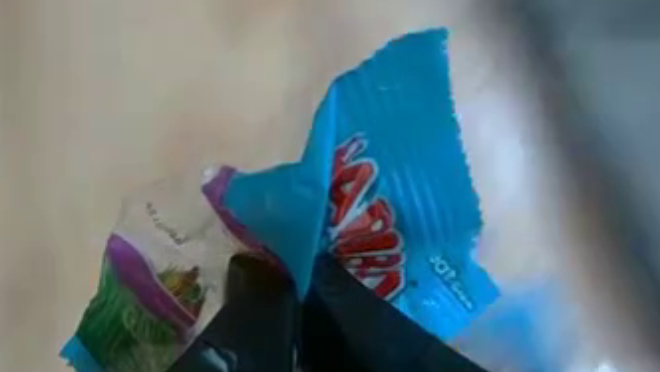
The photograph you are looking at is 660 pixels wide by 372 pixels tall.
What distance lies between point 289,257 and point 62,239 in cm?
22.5

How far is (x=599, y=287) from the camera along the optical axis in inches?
15.81

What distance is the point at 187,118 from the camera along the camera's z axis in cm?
34.9

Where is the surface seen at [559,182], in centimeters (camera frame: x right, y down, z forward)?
(14.3, -0.3, 43.1)

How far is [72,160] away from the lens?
311 millimetres

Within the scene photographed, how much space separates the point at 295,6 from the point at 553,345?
0.829 ft

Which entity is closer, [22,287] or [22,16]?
[22,287]

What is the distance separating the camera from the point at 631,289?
408 mm

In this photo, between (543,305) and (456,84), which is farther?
(456,84)

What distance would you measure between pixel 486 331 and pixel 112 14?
27.0 centimetres

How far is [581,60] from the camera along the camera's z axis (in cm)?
204.0

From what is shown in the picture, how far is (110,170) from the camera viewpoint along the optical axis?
317 millimetres

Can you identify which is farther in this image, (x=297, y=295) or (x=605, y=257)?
(x=605, y=257)

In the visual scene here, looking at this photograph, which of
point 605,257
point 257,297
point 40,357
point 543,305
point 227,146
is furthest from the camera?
point 605,257

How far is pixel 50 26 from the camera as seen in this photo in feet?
1.124

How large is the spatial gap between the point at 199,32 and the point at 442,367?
1.117 feet

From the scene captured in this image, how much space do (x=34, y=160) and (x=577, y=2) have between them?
85.25 inches

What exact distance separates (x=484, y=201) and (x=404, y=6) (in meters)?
0.151

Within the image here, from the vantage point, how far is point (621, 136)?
1.941 meters

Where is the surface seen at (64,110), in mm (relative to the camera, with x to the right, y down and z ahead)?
(-138, -39, 322)

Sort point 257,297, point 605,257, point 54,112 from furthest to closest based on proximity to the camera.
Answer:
point 605,257 > point 54,112 > point 257,297

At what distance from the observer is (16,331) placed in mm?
265

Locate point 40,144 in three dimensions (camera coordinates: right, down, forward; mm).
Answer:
(-145, -21, 309)
